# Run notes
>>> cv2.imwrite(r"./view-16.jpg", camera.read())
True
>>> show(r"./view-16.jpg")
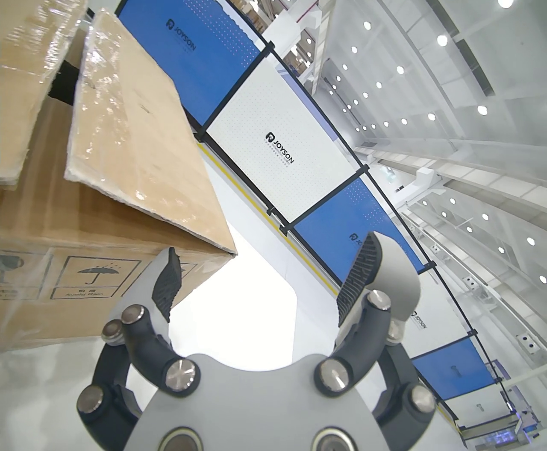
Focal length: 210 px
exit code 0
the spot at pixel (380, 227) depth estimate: 238.8 centimetres
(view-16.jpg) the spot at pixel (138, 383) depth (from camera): 19.9 centimetres
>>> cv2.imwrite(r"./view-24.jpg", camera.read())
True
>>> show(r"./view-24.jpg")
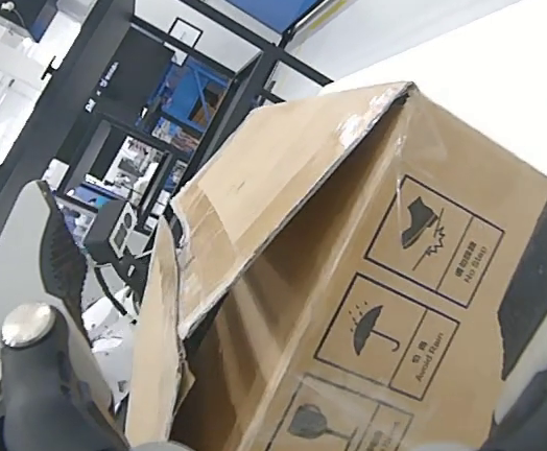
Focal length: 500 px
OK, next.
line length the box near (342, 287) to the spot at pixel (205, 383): 8.6 centimetres
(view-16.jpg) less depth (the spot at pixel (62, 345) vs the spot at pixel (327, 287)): The spot at pixel (62, 345)
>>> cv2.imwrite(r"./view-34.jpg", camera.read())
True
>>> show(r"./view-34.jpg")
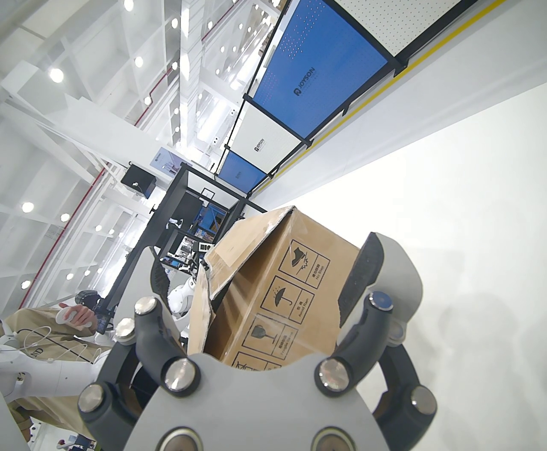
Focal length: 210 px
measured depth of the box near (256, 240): 19.9 centimetres
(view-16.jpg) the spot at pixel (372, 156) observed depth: 675.3 centimetres
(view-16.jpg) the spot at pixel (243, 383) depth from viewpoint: 5.5 centimetres
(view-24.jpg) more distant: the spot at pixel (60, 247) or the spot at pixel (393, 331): The spot at pixel (393, 331)
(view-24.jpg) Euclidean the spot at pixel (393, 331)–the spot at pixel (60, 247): 11.4 centimetres
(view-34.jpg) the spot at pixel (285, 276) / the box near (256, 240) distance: 4.3 centimetres
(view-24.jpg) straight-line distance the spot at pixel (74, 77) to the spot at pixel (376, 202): 102.5 centimetres
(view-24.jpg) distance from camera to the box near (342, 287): 17.2 centimetres
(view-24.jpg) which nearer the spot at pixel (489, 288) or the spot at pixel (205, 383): The spot at pixel (489, 288)
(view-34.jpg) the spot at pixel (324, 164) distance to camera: 231.8 centimetres
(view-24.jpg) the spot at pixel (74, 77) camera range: 104.4 centimetres
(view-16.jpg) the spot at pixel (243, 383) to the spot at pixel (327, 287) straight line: 250.0 centimetres
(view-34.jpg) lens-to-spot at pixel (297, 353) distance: 18.6 centimetres
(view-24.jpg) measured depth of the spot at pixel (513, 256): 18.3 centimetres
